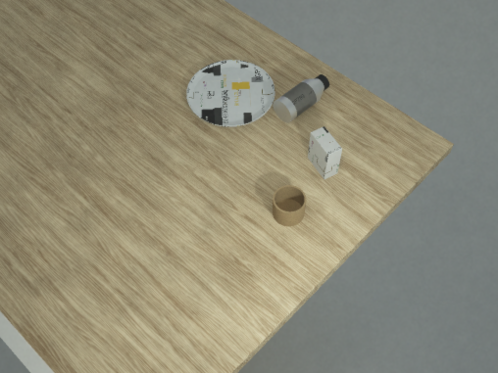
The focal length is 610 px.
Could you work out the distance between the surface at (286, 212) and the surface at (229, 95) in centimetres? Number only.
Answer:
31
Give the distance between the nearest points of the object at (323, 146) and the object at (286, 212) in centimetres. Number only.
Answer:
7
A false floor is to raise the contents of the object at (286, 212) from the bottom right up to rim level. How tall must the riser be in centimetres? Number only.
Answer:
4
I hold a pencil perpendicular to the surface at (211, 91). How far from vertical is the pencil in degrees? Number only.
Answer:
0
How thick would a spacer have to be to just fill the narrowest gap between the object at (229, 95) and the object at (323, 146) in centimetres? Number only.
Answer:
12
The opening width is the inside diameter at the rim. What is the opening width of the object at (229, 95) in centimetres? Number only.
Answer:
17
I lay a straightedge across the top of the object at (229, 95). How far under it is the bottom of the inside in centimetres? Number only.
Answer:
1
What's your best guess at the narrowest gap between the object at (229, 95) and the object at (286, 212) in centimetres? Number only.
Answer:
17
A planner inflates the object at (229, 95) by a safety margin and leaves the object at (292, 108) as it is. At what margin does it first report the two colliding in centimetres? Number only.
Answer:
1
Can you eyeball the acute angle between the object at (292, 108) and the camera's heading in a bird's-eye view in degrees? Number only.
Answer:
48
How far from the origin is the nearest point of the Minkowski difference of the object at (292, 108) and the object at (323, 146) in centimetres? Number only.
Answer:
8
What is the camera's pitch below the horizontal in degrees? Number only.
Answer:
56
